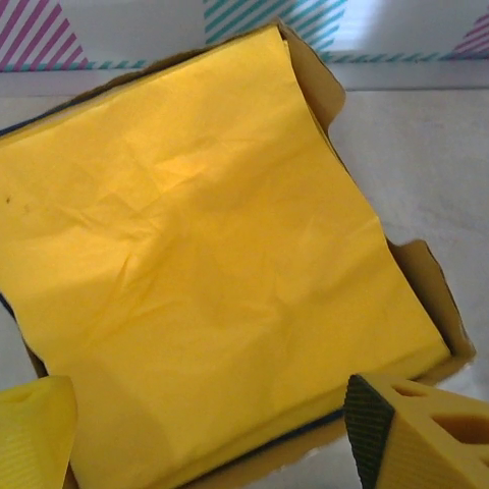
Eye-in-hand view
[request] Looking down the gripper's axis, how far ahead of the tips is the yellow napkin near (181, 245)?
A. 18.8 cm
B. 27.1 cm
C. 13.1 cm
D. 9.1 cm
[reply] C
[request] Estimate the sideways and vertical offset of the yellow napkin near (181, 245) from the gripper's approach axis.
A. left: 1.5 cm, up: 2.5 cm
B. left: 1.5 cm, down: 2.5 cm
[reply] B
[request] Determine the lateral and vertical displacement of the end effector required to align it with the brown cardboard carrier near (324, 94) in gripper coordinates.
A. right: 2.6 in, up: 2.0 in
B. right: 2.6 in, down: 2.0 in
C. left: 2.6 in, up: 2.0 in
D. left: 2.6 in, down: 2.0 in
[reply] A
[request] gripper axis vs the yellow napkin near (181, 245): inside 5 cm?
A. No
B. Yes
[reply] B
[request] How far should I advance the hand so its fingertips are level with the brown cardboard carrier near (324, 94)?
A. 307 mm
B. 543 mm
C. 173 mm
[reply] C
